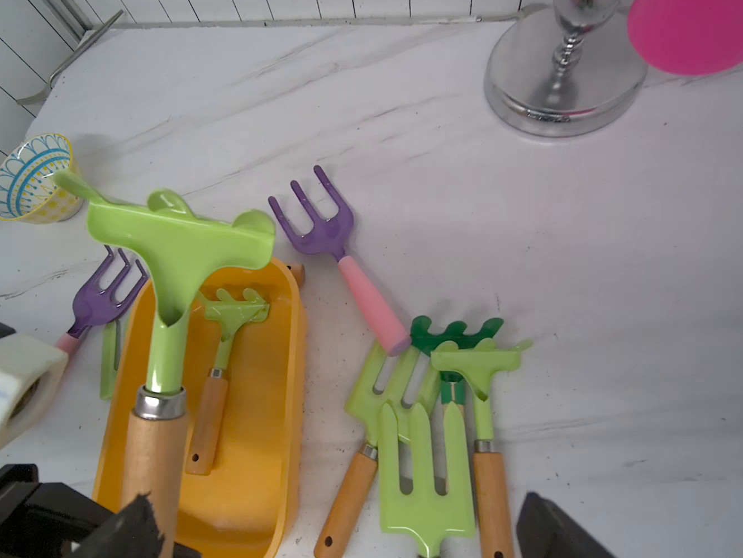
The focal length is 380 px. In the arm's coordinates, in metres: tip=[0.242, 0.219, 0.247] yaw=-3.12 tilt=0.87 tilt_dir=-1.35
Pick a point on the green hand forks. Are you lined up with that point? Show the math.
Green hand forks: at (424, 480)
Going straight down, the gripper lands at: (410, 486)
Error right in the image ≈ 0.012 m
Error up in the image ≈ 0.005 m
Image right, in the arm's axes = (cos(yaw), sin(yaw)) = (cos(-3.12), sin(-3.12)) = (-1.000, -0.022)
Image up, in the arm's axes = (-sin(yaw), cos(yaw)) = (0.022, -1.000)
Move = error right * image right + error up * image up = 0.012 * (-1.000, -0.022) + 0.005 * (0.022, -1.000) = (-0.012, -0.005) m
Goal = tip + move = (0.242, 0.219) + (-0.012, -0.005) = (0.230, 0.214) m
Distance to move = sqrt((-0.012)^2 + (-0.005)^2) = 0.013 m
Lined up (within 0.02 m)? 0.013 < 0.02, so yes
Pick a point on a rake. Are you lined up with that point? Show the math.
Rake: at (175, 248)
Going straight down, the gripper lands at: (410, 486)
Error right in the image ≈ -0.075 m
Error up in the image ≈ 0.090 m
Image right, in the arm's axes = (cos(yaw), sin(yaw)) = (cos(-3.12), sin(-3.12)) = (-1.000, -0.022)
Image up, in the arm's axes = (-sin(yaw), cos(yaw)) = (0.022, -1.000)
Move = error right * image right + error up * image up = -0.075 * (-1.000, -0.022) + 0.090 * (0.022, -1.000) = (0.077, -0.088) m
Goal = tip + move = (0.242, 0.219) + (0.077, -0.088) = (0.319, 0.131) m
Distance to move = sqrt(0.077^2 + (-0.088)^2) = 0.117 m
Lined up (within 0.02 m)? 0.117 >= 0.02, so no
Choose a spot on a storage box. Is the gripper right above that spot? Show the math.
Storage box: at (293, 377)
Going straight down, the gripper lands at: (410, 486)
Error right in the image ≈ -0.082 m
Error up in the image ≈ 0.075 m
Image right, in the arm's axes = (cos(yaw), sin(yaw)) = (cos(-3.12), sin(-3.12)) = (-1.000, -0.022)
Image up, in the arm's axes = (-sin(yaw), cos(yaw)) = (0.022, -1.000)
Move = error right * image right + error up * image up = -0.082 * (-1.000, -0.022) + 0.075 * (0.022, -1.000) = (0.084, -0.073) m
Goal = tip + move = (0.242, 0.219) + (0.084, -0.073) = (0.326, 0.146) m
Distance to move = sqrt(0.084^2 + (-0.073)^2) = 0.111 m
Lined up (within 0.02 m)? 0.111 >= 0.02, so no
